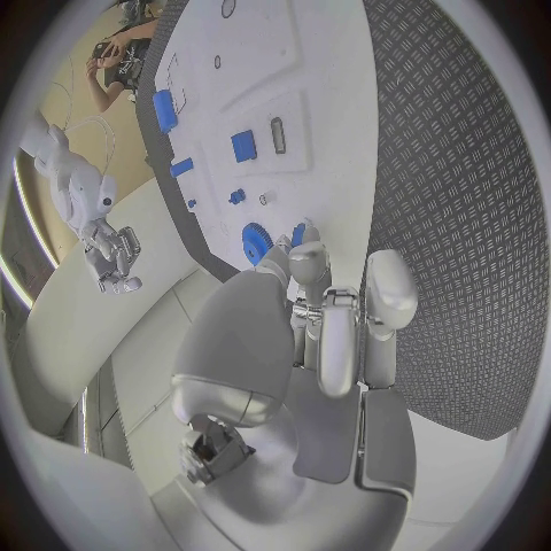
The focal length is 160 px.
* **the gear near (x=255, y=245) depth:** 0.210 metres
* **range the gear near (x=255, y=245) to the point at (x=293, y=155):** 0.114 metres
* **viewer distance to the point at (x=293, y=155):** 0.115 metres
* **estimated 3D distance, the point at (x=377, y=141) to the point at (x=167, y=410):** 1.571 metres
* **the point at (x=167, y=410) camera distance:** 0.895 metres
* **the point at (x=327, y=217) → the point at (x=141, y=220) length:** 1.512 metres
